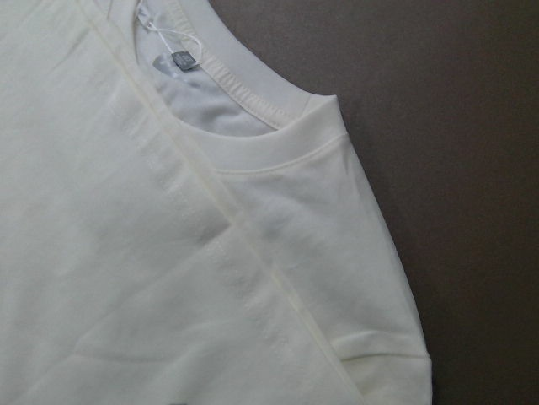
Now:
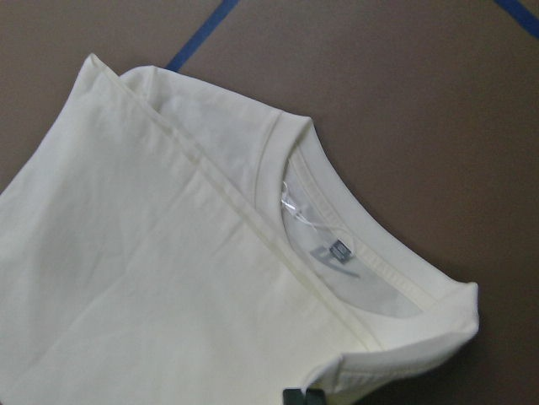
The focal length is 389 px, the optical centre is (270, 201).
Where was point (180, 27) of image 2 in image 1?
out of view
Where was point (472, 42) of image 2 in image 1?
out of view
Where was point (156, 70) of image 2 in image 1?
out of view
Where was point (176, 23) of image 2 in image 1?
out of view
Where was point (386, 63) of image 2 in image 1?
out of view
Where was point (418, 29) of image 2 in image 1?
out of view
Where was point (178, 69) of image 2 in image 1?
out of view
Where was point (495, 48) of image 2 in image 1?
out of view
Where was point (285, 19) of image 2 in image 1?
out of view
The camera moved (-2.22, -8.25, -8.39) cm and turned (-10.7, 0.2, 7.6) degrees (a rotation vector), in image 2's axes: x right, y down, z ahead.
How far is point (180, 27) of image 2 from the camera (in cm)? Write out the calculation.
Match in image 1: out of view, so can't triangulate
Depth by eye ≈ 30.8 cm
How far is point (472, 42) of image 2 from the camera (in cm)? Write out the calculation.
Match in image 1: out of view, so can't triangulate
Depth by eye ≈ 26.7 cm
